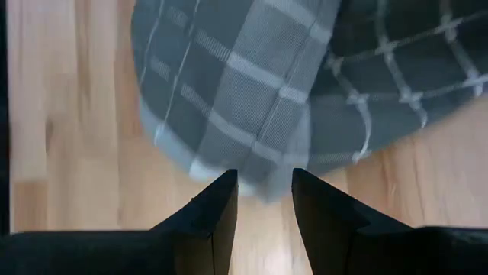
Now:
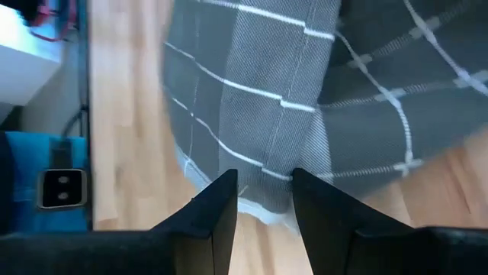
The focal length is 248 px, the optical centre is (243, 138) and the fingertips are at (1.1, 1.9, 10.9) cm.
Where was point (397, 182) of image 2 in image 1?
[345, 166]
